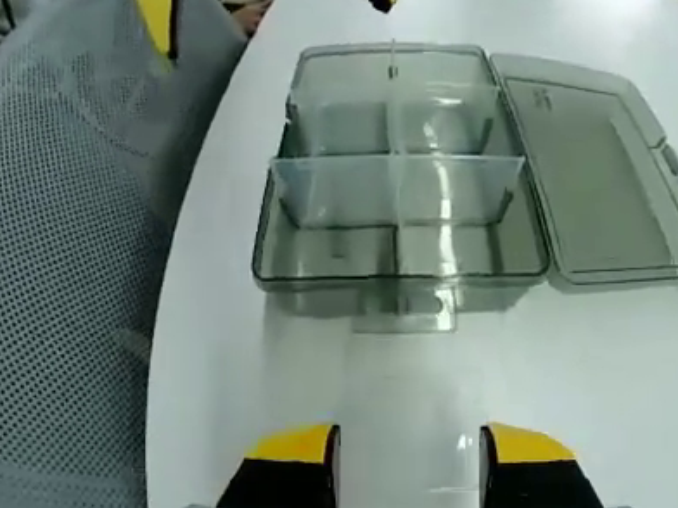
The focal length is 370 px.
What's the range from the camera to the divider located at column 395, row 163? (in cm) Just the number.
15.0
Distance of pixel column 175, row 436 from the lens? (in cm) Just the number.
15.7
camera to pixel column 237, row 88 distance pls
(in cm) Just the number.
27.7
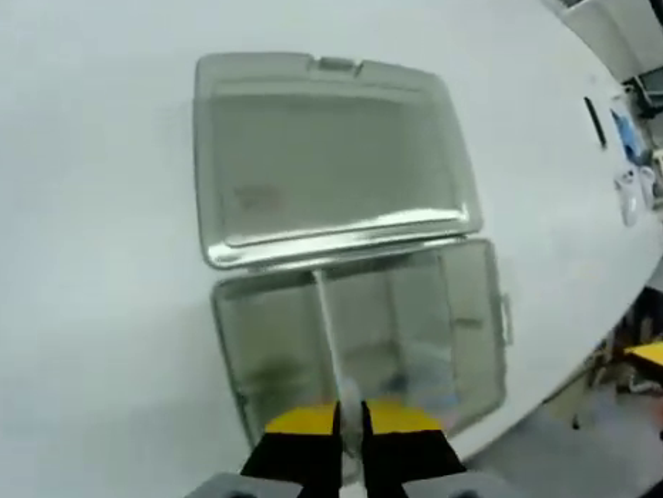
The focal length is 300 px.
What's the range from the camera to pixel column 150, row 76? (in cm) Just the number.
15.5
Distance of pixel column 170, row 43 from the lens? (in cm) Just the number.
16.1
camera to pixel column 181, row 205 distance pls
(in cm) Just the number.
15.8
